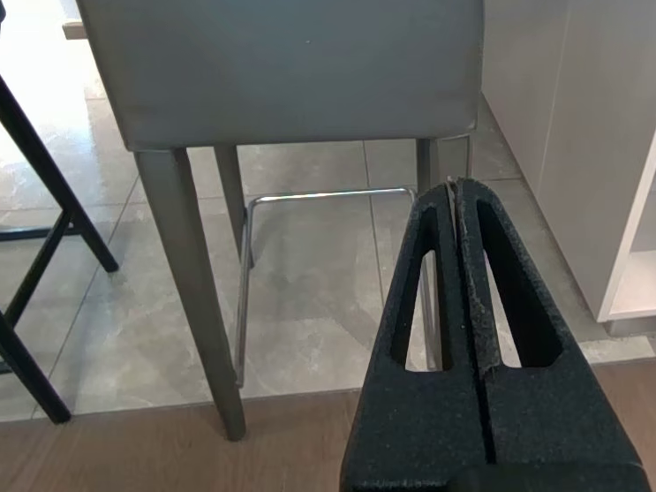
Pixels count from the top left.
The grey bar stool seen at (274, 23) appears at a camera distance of 551 mm.
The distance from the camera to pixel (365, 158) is 1598 mm.
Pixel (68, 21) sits 2448 mm from the camera.
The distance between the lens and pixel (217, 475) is 937 mm.
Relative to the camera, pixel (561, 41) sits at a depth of 1001 mm.
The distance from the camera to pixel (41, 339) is 1194 mm.
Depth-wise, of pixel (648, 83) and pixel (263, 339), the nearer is pixel (648, 83).
